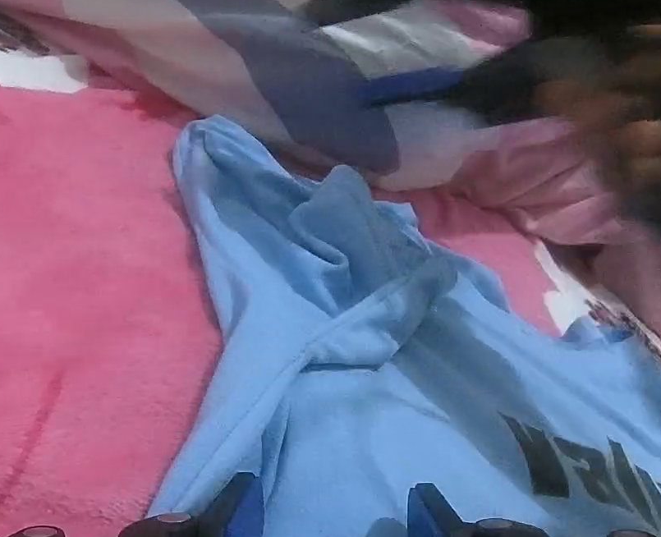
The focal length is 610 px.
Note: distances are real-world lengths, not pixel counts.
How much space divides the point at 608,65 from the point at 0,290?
0.215 meters

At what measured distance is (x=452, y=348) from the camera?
245mm

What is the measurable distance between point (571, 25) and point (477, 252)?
24.6cm

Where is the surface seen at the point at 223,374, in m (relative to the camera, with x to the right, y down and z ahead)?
(-0.029, 0.028, 0.165)

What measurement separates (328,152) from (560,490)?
0.238 metres

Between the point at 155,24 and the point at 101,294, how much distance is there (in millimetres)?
215

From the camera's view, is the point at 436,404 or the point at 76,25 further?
the point at 76,25

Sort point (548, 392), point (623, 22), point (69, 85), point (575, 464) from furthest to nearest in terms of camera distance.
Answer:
point (69, 85), point (548, 392), point (575, 464), point (623, 22)

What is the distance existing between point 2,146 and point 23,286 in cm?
9.8

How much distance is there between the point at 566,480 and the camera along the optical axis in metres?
0.221

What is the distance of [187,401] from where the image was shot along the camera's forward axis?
162mm

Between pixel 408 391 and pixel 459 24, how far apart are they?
0.221 metres

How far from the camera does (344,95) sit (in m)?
0.341

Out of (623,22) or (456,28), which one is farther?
(456,28)

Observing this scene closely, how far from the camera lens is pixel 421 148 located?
0.376 metres

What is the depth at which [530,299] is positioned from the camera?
1.412 feet

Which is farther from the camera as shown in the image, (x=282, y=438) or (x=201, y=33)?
(x=201, y=33)

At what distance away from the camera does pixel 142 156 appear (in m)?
0.287

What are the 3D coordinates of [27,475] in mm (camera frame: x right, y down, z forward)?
(-64, 41, 112)

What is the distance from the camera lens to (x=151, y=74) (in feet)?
1.144

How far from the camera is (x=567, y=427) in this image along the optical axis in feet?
0.845

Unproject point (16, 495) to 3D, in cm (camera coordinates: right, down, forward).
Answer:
(-6.4, 4.4, 10.7)

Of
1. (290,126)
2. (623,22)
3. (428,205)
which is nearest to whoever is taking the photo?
(623,22)
